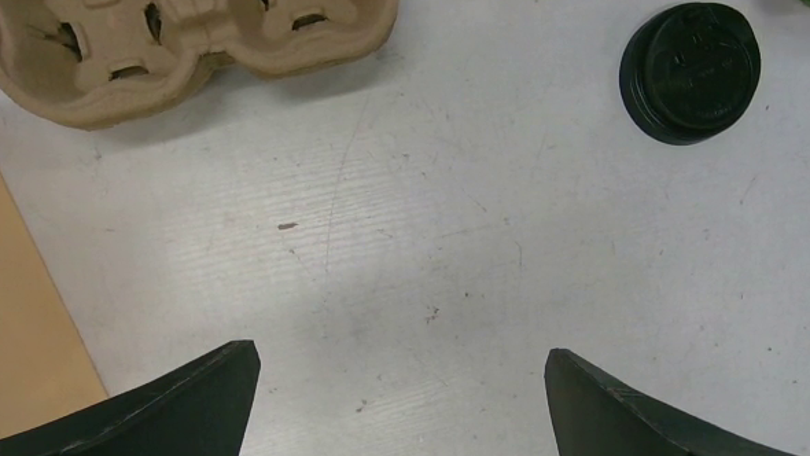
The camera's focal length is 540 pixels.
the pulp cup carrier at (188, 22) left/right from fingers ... left by 11.7 centimeters
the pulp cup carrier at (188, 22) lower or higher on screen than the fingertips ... higher
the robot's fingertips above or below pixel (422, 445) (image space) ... above
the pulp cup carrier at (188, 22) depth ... 27.7 centimeters
